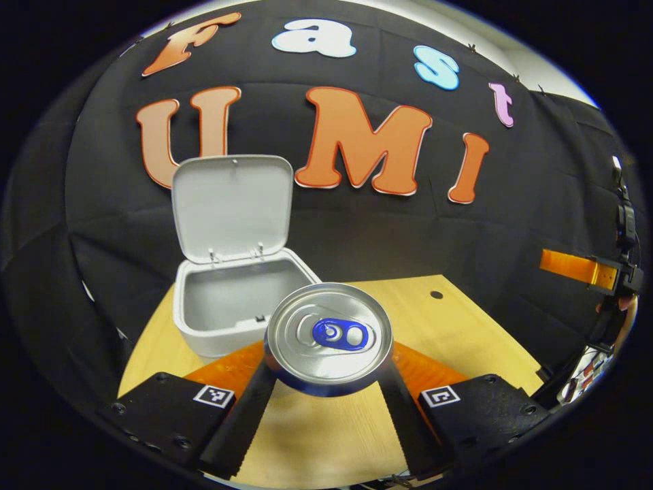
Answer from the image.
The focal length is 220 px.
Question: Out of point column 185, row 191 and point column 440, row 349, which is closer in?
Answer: Point column 185, row 191

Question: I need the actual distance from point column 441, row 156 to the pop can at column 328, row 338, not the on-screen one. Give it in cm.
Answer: 70 cm

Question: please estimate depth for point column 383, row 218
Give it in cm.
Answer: 66 cm

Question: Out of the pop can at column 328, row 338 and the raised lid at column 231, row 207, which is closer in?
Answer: The pop can

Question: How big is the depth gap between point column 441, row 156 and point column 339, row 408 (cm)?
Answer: 24 cm

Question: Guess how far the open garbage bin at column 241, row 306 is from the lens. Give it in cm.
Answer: 46 cm

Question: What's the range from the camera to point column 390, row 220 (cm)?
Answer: 66 cm

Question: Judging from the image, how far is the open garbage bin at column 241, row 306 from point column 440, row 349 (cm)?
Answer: 55 cm

